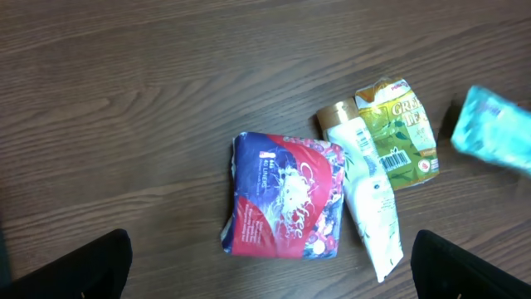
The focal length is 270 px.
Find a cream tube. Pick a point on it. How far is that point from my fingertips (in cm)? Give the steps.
Where the fingertips would meet: pixel (263, 246), depth ≈ 9.5 cm
Cream tube: pixel (367, 189), depth ≈ 31.3 cm
Forward = object depth - fingertip depth = 31.3 - 9.5 = 21.8 cm
Right of the fingertips ≈ 11.9 cm
Down from the fingertips ≈ 1.2 cm
Total distance = √(forward² + right² + down²) = √(21.8² + 11.9² + 1.2²) = 24.9 cm
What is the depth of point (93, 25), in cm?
34.7
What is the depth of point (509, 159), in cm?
32.4
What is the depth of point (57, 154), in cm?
32.6
